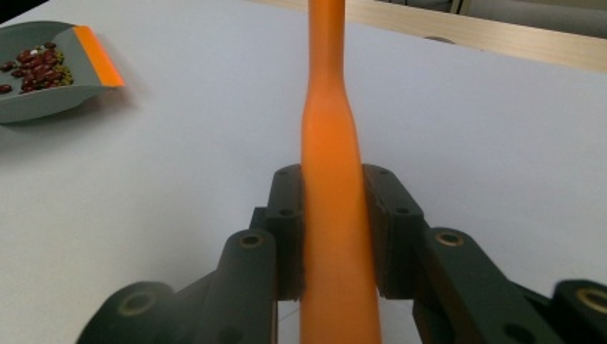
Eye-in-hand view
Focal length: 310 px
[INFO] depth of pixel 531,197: 0.206 m
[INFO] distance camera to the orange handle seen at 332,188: 0.096 m
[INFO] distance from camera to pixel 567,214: 0.196 m
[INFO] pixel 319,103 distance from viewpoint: 0.138 m
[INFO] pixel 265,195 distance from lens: 0.223 m
